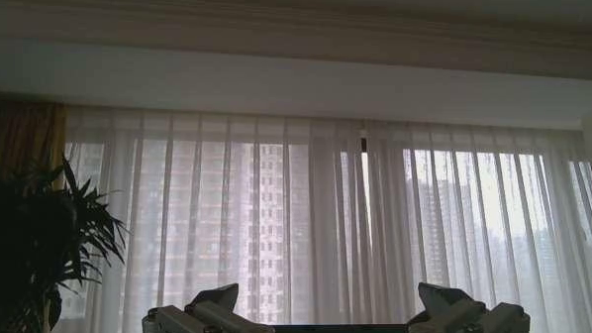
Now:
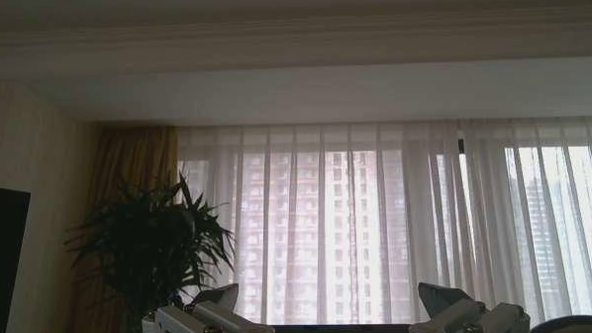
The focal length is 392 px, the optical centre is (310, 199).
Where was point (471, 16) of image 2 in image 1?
[373, 21]
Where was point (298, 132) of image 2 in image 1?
[204, 120]
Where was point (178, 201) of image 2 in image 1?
[61, 187]
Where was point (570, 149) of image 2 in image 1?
[457, 154]
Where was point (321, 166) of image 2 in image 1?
[226, 156]
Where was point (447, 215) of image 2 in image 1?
[348, 210]
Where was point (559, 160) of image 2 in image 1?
[448, 163]
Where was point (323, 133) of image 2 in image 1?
[230, 123]
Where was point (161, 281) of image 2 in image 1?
[35, 275]
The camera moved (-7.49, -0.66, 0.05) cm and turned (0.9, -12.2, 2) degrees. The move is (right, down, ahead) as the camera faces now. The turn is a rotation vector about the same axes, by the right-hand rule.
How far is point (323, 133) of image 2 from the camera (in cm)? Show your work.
Same point in image 1: (230, 123)
Lens distortion: small
Corrected for the turn = (230, 123) rotated by (-0.9, 12.2, -2) degrees = (312, 132)
Shift in x = 312 - 323 = -11 px
Pixels from centre = 312 - 310 = 2 px
Depth = (focal length × move right - pixels from centre × move ahead) / shift = (392 × (-7.49) - 2 × 0.05) / (-11) = (-2936.08 - 0.1) / (-11) = -2936.18 / (-11) = 266.9 cm
